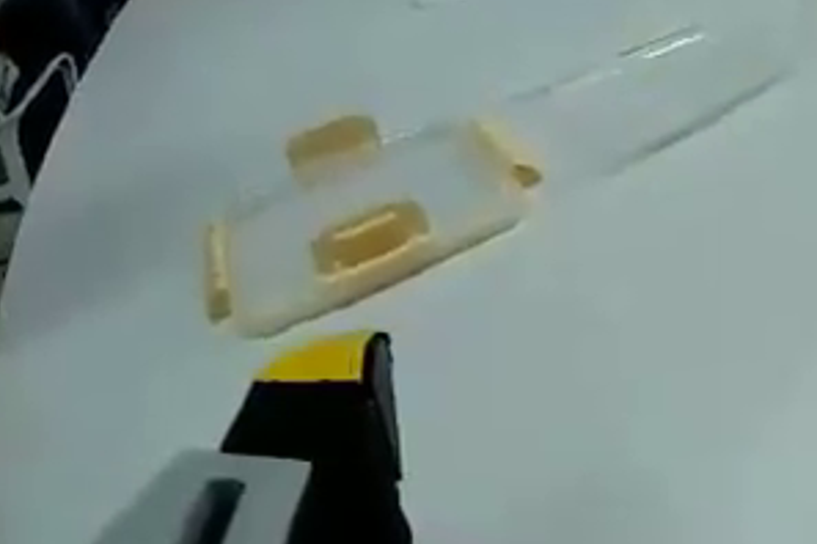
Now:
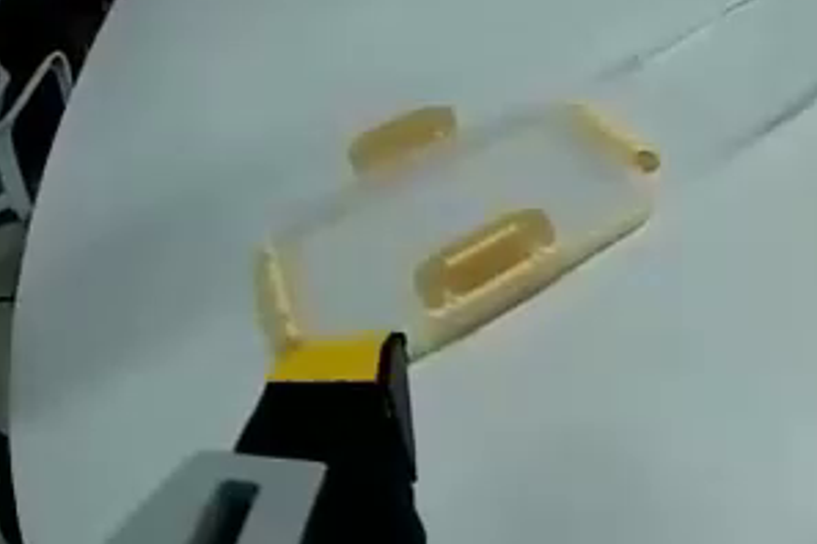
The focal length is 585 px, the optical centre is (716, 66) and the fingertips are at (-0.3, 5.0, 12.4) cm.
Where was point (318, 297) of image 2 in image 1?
[248, 266]
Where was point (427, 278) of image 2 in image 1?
[320, 249]
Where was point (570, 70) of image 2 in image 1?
[490, 93]
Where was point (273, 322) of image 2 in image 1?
[210, 279]
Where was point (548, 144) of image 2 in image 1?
[452, 155]
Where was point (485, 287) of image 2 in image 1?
[370, 262]
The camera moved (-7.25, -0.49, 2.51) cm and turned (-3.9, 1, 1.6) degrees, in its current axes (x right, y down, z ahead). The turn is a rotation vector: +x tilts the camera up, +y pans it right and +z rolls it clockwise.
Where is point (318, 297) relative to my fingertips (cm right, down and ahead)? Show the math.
Match in image 1: (248, 266)
Lens distortion: too large to triangulate
Depth by eye ≈ 19.7 cm
Right of the camera ≈ -17.5 cm
Down from the camera ≈ 10.2 cm
Offset = (right, down, depth) - fingertips = (-17.5, 10.2, 19.7) - (-0.3, 5.0, 12.4) = (-17.2, 5.2, 7.3) cm
Would closing now pinch that exact spot? no
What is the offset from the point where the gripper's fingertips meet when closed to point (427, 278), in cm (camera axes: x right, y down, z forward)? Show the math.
Match in image 1: (320, 249)
Lens distortion: too large to triangulate
Depth by eye ≈ 18.2 cm
Right of the camera ≈ -10.4 cm
Down from the camera ≈ 7.7 cm
Offset = (right, down, depth) - fingertips = (-10.4, 7.7, 18.2) - (-0.3, 5.0, 12.4) = (-10.1, 2.7, 5.8) cm
Would closing now pinch that exact spot? no
